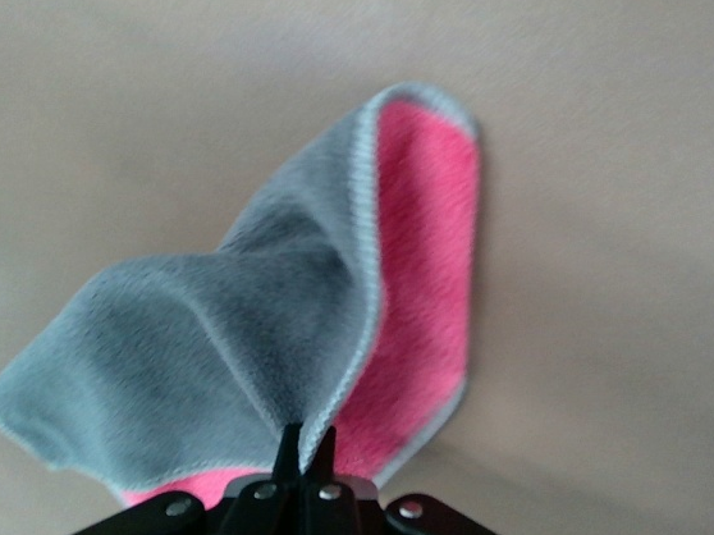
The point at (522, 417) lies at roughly 155 mm from the camera.
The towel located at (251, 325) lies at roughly 156 mm from the camera.
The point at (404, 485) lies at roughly 177 mm from the camera.
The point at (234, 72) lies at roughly 167 mm from the camera.
